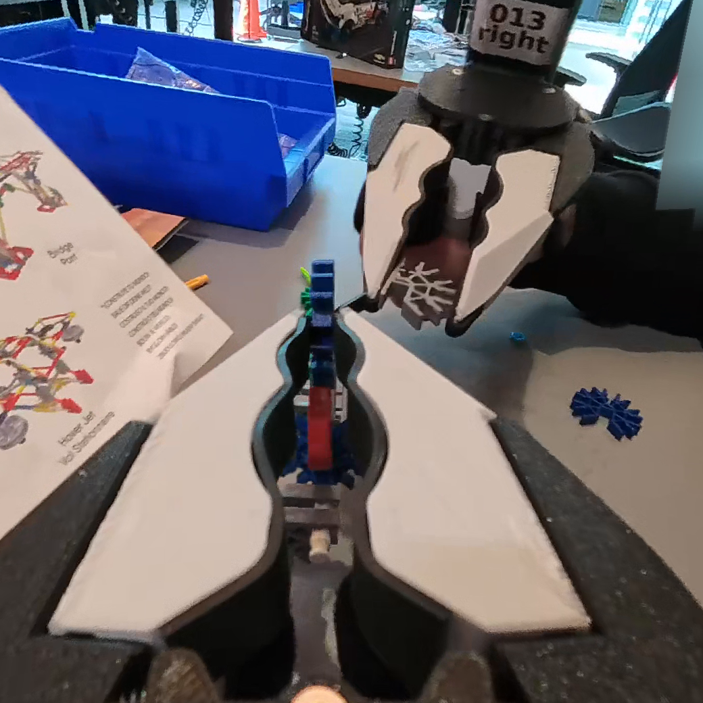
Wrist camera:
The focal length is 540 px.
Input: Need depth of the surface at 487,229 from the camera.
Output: Roughly 0.204 meters.
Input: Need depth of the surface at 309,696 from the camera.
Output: Roughly 0.052 meters.
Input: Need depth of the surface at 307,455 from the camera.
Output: Roughly 0.160 meters.
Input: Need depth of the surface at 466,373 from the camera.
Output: Roughly 0.336 meters.
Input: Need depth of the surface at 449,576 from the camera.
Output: Roughly 0.068 meters.
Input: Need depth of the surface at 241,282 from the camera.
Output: Roughly 0.385 meters.
